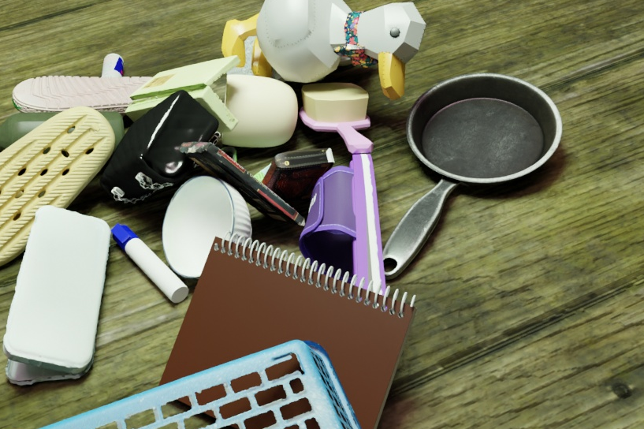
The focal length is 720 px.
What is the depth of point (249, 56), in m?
1.059
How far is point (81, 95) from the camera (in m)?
1.038
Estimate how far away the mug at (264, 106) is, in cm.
99.7
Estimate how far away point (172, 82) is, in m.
0.928
